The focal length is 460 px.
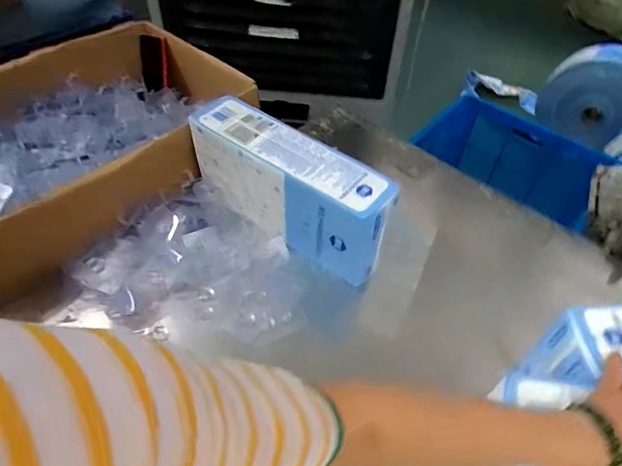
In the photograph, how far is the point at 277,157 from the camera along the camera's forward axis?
26.11 inches

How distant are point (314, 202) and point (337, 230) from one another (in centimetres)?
5.0

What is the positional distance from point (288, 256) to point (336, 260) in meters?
0.084

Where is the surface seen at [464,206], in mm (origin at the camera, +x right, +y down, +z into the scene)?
(284, -48, 841)

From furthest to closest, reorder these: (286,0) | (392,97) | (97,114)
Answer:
(392,97) → (286,0) → (97,114)

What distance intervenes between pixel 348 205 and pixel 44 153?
1.994ft

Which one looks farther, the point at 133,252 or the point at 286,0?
the point at 286,0

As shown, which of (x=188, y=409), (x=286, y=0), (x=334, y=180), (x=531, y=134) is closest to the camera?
(x=188, y=409)

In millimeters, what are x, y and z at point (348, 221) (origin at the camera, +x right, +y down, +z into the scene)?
(50, -16, 611)

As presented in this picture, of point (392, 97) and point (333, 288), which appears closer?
point (333, 288)

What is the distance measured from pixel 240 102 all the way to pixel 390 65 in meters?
0.599

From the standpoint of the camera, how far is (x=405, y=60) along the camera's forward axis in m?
1.156

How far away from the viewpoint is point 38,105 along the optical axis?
0.877 m

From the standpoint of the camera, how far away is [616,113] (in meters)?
1.883

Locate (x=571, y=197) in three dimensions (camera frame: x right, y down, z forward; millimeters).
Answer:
(927, -125, 1616)

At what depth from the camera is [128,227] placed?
0.706 metres

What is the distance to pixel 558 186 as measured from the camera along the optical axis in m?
1.624

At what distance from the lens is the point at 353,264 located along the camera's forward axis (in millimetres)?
671

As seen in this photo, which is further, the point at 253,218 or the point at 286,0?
the point at 286,0

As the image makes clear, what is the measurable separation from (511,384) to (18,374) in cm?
42.9

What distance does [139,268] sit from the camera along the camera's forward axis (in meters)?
0.696

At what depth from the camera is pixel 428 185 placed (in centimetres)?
86.8

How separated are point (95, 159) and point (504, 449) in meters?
0.793
